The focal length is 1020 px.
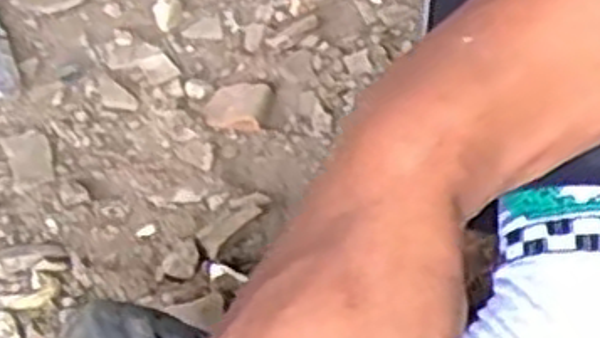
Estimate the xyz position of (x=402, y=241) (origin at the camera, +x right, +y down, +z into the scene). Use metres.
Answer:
(0.028, 0.020, 0.276)

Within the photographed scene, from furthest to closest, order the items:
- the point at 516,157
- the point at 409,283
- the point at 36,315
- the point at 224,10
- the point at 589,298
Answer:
the point at 224,10 → the point at 36,315 → the point at 589,298 → the point at 516,157 → the point at 409,283

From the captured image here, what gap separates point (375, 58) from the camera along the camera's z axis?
2.197ft

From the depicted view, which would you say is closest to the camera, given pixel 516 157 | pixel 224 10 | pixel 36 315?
pixel 516 157

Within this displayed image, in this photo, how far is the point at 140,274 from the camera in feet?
1.851

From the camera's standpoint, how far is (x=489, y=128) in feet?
0.950

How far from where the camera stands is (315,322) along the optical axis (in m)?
0.269

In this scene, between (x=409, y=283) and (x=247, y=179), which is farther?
(x=247, y=179)

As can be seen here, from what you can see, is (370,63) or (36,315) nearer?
(36,315)

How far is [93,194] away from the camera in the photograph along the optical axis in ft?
1.980

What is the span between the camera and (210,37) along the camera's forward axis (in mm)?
719

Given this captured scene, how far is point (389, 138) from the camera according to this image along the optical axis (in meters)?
0.285

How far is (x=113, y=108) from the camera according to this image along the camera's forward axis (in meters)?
0.670

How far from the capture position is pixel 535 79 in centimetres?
29.2

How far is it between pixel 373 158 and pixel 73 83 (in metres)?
0.440

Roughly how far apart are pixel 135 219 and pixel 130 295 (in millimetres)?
52

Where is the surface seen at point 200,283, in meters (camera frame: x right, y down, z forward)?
(-0.053, 0.062, 0.551)

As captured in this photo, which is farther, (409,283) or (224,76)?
(224,76)

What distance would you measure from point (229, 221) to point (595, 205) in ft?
0.741

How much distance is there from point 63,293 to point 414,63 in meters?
0.310

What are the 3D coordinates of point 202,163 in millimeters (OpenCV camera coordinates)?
(-59, -3, 615)

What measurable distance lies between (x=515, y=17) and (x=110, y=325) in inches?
8.15

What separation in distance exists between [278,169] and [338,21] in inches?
5.96
